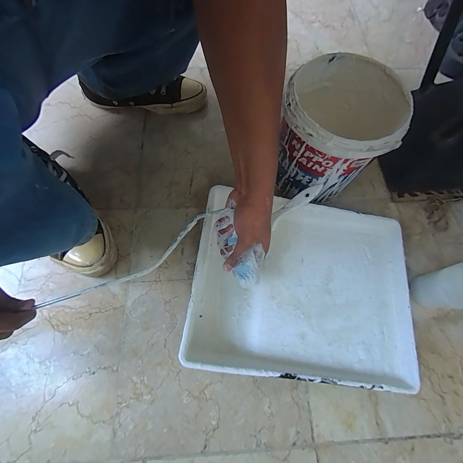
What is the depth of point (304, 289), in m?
0.36
